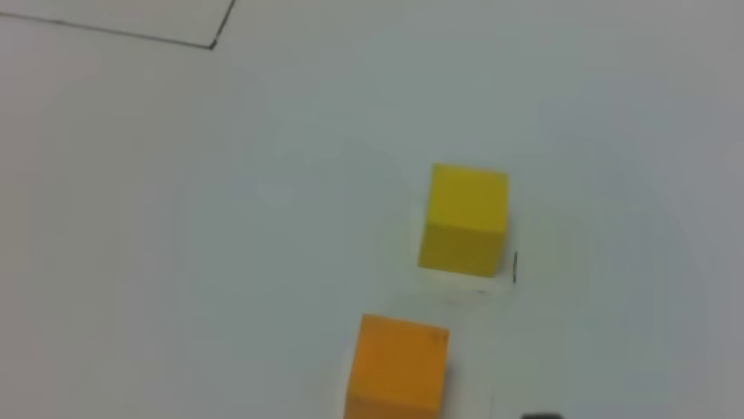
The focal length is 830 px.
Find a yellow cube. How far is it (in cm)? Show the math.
Pixel: (464, 218)
Edge pixels: (459, 272), (474, 169)
Span in the image = sqrt((474 - 459)**2 + (272 - 169)**2) = 104 px
Actual span ~ 5.4 cm
Distance = focal length * actual span / span in the image = 830 * 5.4 / 104 = 43.1 cm
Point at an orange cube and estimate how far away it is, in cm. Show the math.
Pixel: (400, 378)
Edge pixels: (351, 371), (444, 389)
Span in the image = sqrt((444 - 351)**2 + (389 - 371)**2) = 95 px
Actual span ~ 4.0 cm
Distance = focal length * actual span / span in the image = 830 * 4.0 / 95 = 34.9 cm
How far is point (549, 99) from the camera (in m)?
0.54
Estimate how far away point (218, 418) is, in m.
0.37
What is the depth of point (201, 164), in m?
0.46
